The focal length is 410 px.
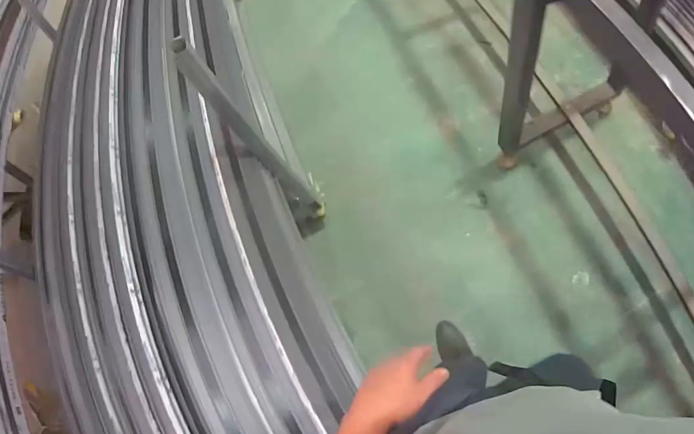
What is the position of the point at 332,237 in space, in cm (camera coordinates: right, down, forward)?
(-5.7, 7.7, 155.9)

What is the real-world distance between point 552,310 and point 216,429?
108.1 centimetres

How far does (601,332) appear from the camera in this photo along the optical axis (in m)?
1.152

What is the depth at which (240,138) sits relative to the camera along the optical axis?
999 mm

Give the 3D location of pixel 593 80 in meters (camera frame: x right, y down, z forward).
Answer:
(1.069, -0.584, 1.482)

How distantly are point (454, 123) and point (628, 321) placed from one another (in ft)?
3.424

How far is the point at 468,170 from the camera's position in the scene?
1.500m

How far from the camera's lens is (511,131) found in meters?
1.202

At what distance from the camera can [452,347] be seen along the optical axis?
4.234 feet

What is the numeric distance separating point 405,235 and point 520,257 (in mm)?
423

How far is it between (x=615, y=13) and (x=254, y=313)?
932 mm

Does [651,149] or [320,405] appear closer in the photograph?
[320,405]

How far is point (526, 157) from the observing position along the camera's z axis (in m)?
1.446

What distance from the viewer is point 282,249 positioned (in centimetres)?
94.1

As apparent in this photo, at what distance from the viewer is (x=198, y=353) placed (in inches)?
32.68

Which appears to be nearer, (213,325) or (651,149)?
(213,325)

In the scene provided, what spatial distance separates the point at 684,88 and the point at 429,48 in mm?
1402

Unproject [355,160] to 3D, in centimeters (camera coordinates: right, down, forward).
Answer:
(3.3, -22.7, 166.1)

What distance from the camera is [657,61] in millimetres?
487

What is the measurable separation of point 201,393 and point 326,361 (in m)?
0.292
